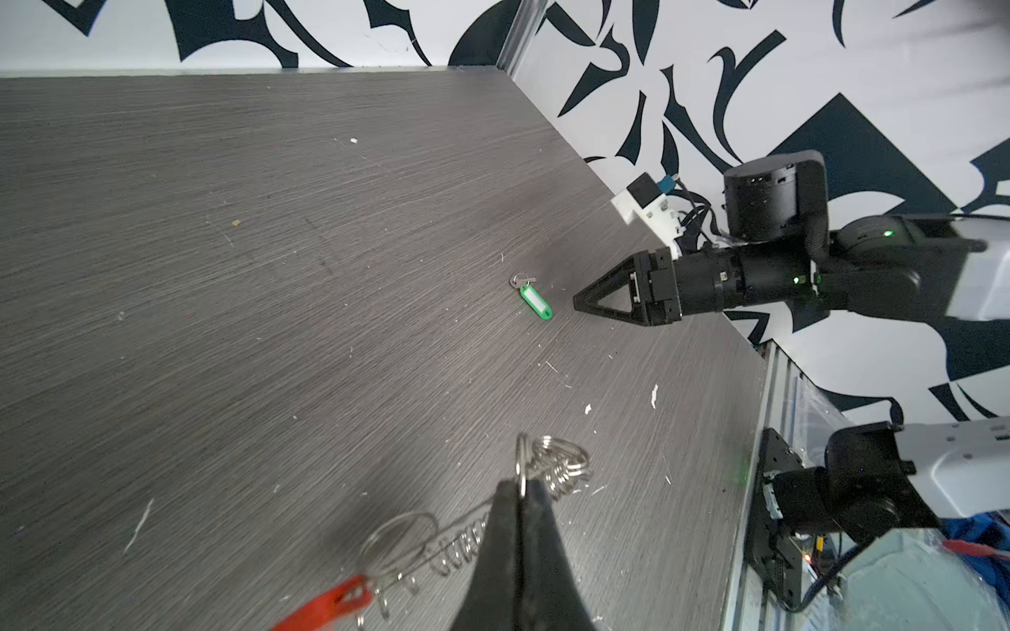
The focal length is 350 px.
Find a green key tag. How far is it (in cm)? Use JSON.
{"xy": [521, 281], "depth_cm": 42.7}
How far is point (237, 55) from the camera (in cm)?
39.7
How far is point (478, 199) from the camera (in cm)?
46.6
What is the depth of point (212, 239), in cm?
28.2
